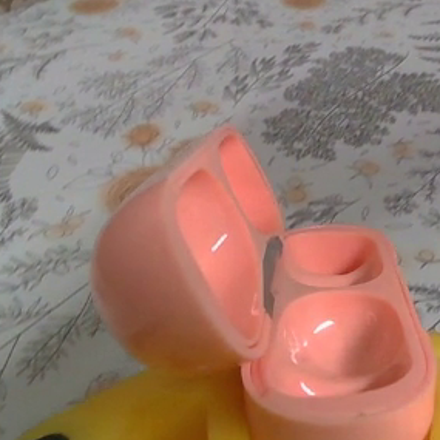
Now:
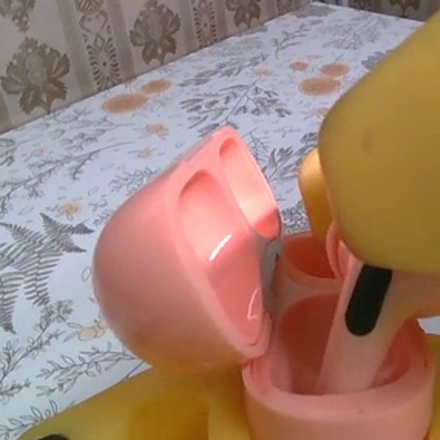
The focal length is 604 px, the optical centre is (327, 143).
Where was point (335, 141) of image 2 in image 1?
moved
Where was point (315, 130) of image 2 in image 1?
[299, 42]
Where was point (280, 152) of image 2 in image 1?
[262, 61]
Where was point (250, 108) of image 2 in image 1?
[230, 18]
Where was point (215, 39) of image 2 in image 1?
out of view
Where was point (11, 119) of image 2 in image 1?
out of view
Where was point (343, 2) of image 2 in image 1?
out of view
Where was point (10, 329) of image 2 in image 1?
out of view
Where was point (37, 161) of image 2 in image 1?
out of view
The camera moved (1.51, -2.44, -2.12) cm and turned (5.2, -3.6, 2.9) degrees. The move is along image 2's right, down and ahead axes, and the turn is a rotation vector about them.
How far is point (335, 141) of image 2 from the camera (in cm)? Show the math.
In image 1: it moved, so can't triangulate
Depth ≈ 5.5 cm
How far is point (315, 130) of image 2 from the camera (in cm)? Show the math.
In image 1: (299, 42)
Lens distortion: small
With the camera's turn undone = (299, 42) rotated by (-5.2, 3.6, -2.9) degrees = (333, 98)
Parallax in y = 98 - 130 = -32 px
Pixels from centre = 98 - 143 = -45 px
Depth = (focal length * move down - pixels from centre * move ahead) / parallax = (604 * (-2.44) - (-45) * (-2.12)) / (-32) = (-1473.76 - 95.4) / (-32) = -1569.16 / (-32) = 49.0 cm
